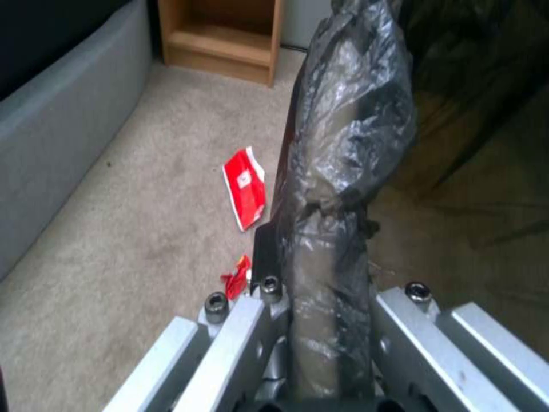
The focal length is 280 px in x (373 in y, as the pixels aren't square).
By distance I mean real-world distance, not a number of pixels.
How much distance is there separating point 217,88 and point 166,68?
0.618 feet

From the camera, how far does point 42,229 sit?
50.8 centimetres

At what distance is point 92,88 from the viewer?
592 millimetres

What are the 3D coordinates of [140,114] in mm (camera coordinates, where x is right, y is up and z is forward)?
(-371, 197, 771)

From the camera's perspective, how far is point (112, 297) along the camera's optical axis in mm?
471

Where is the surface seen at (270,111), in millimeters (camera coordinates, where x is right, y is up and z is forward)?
(-13, 231, 885)

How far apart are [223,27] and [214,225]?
0.722 metres

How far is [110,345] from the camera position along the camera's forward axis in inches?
17.07

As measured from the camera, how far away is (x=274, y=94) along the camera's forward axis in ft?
3.100

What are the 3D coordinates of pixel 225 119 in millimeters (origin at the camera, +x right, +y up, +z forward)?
(-143, 195, 820)

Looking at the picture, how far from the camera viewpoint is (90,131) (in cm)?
60.0

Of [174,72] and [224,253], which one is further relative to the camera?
[174,72]

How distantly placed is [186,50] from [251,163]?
0.538 meters

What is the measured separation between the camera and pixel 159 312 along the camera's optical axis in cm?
47.6

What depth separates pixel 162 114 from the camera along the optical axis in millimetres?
784

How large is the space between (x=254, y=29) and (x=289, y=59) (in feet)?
0.529

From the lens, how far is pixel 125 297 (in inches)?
18.82

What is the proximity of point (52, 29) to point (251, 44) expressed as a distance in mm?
635

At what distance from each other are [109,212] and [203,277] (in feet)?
0.745

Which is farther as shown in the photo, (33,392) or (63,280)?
(63,280)

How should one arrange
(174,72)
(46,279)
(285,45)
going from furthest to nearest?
(285,45)
(174,72)
(46,279)

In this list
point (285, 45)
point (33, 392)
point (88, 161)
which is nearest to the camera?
point (33, 392)

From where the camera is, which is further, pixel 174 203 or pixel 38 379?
pixel 174 203
